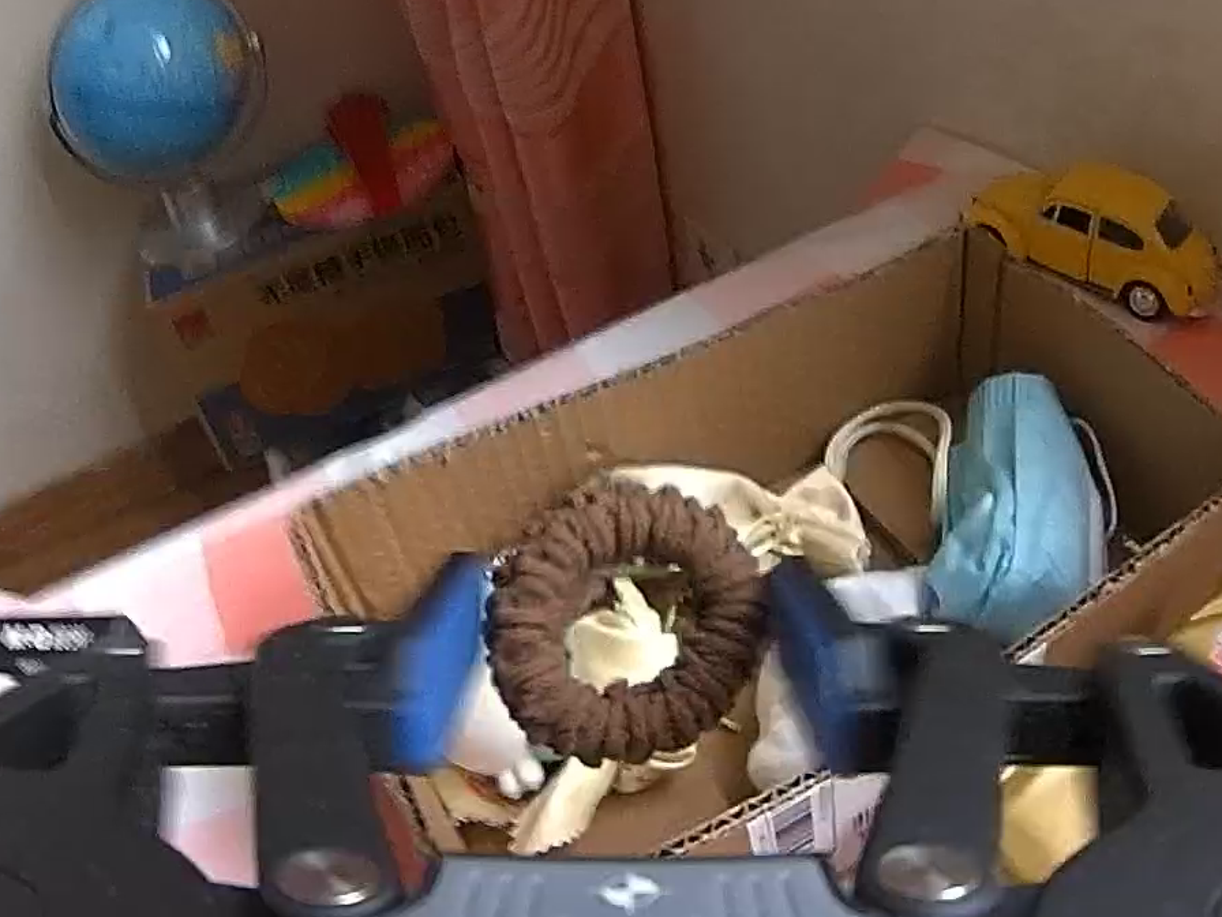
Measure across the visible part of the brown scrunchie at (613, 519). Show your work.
True size: about 4.0 cm
Edge pixels: (626, 482), (626, 763)
Apparent size = 763 - 482 = 281 px
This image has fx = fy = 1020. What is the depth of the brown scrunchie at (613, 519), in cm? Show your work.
Depth = focal length * true size / apparent size = 1020 * 4.0 / 281 = 14.5 cm
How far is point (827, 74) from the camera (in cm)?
61.1
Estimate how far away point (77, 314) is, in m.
1.067
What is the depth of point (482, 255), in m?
1.000
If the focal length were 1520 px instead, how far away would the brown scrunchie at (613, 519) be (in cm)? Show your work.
Depth = focal length * true size / apparent size = 1520 * 4.0 / 281 = 21.6 cm
